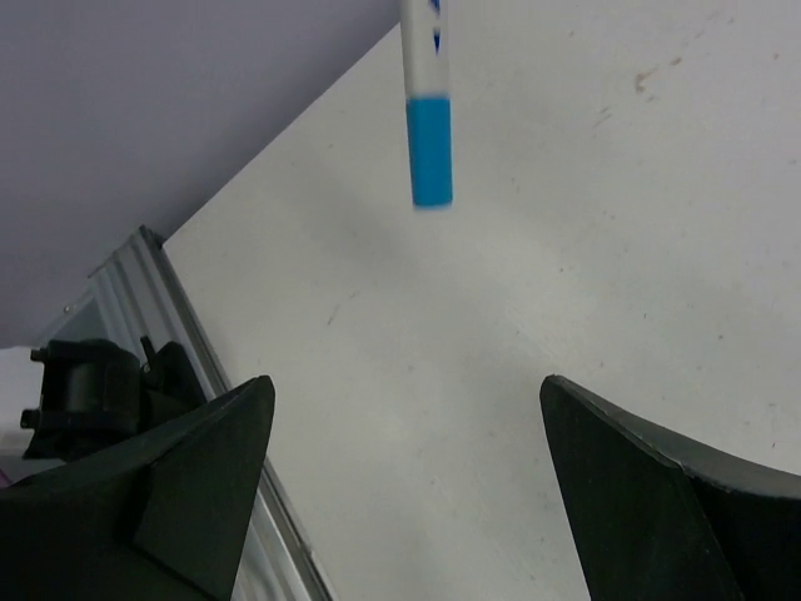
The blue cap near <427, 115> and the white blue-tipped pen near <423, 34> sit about 2.0 centimeters from each other.
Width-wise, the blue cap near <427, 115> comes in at 1.1 centimeters.
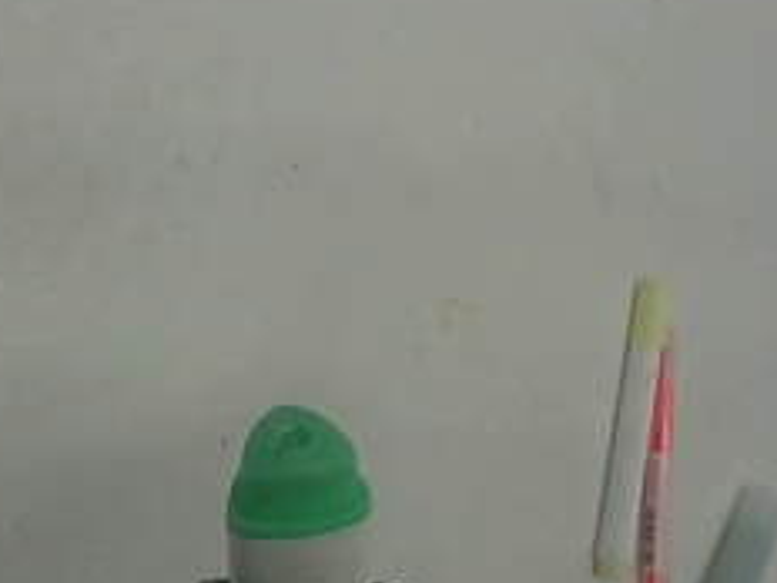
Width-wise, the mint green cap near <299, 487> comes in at 1.1 centimeters.
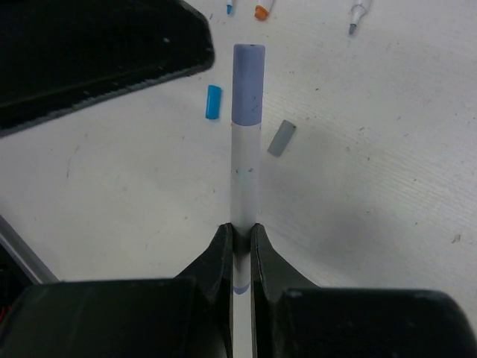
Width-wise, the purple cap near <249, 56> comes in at 1.2 centimeters.
